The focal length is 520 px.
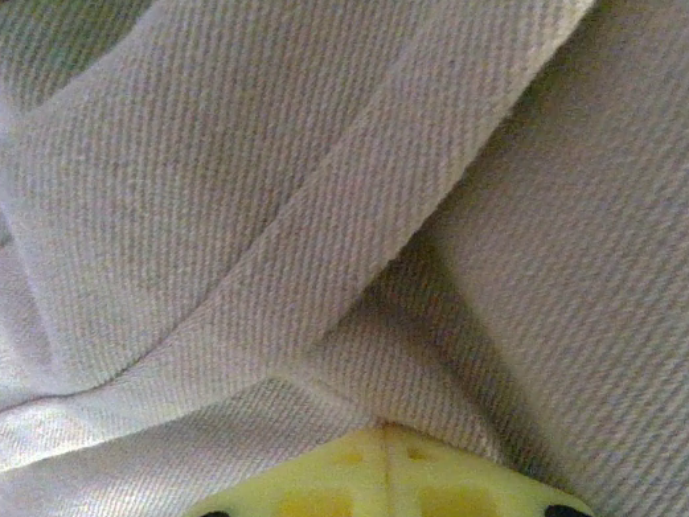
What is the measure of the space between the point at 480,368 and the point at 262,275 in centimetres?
4.2

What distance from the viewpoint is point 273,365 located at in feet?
0.33

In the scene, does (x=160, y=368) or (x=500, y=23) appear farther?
(x=160, y=368)

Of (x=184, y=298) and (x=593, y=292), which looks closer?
(x=593, y=292)

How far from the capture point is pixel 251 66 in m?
0.08

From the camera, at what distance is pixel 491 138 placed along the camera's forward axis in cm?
8.1

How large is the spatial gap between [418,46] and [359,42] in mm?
10

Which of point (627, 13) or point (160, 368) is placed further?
point (160, 368)

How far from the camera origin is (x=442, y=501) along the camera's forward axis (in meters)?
0.08

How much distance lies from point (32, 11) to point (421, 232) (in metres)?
0.09

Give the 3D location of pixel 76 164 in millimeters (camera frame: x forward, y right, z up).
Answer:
(94, -48, 17)

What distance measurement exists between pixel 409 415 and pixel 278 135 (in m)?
0.06

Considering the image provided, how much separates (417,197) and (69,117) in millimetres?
63

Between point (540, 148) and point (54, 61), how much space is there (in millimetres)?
99

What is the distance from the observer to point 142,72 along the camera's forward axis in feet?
0.28

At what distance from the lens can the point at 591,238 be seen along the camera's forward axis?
2.86 inches

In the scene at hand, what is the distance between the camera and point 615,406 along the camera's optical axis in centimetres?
7.4

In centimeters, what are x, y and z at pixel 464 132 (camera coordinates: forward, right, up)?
(7.6, 1.8, 1.9)

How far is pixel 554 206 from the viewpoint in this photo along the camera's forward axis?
0.247 feet

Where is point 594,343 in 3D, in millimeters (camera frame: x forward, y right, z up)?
(75, 37, -13)

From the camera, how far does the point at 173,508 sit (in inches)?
5.27
